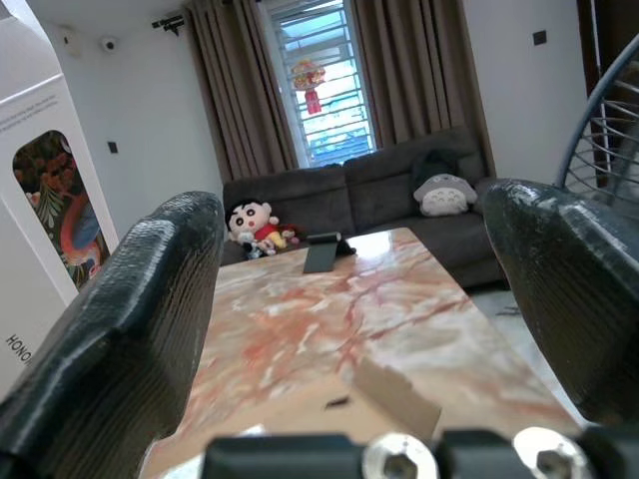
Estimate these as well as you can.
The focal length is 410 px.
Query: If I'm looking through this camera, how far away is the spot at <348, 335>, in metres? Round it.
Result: 0.49 metres
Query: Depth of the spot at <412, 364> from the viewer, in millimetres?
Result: 391 millimetres
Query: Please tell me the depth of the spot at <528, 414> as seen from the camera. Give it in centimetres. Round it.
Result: 29 centimetres
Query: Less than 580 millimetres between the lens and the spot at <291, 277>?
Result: nope
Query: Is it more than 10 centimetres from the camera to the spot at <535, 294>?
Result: nope
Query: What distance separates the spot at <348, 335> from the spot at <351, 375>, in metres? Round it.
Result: 0.09 metres
